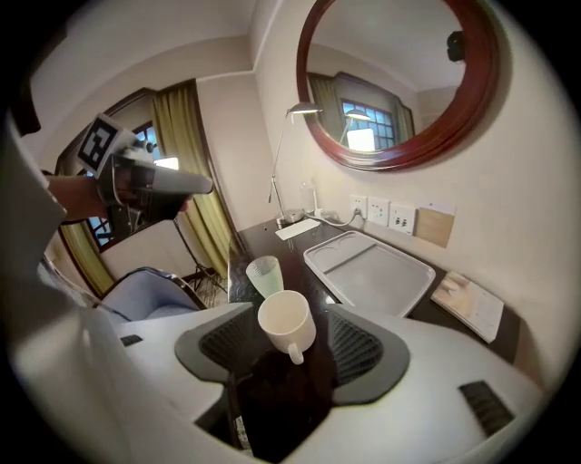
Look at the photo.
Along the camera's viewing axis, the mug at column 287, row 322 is 234 mm out.
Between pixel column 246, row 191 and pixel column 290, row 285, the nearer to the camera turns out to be pixel column 290, row 285.
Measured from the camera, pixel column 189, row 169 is 1055 mm away.
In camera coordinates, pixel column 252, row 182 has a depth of 1287 mm.
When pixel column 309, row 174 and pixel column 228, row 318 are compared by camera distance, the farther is pixel column 309, row 174.
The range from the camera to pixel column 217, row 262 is 1466 mm.
